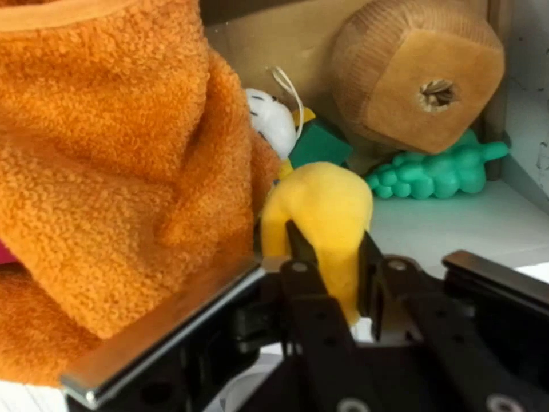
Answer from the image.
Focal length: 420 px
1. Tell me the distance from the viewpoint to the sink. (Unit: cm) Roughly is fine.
This image doesn't seem to have a sink in it.
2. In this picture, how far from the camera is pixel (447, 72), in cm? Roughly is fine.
20 centimeters
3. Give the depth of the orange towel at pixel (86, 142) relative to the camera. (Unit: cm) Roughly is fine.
17 centimeters
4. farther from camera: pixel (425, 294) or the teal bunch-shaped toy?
The teal bunch-shaped toy
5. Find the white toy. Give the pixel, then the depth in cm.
(272, 122), 23 centimeters
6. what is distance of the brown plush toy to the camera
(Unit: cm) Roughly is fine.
20 centimeters
